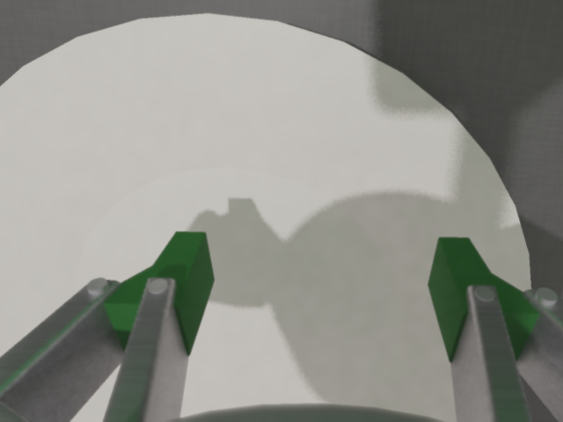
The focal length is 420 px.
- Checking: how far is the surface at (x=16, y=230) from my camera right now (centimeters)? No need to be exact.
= 18
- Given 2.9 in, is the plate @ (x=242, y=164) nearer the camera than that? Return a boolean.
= false
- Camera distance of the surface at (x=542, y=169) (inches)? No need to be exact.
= 6
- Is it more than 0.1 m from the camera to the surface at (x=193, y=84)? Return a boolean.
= true
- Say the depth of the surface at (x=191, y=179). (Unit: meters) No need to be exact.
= 0.17
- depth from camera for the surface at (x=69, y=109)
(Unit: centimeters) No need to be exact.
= 15
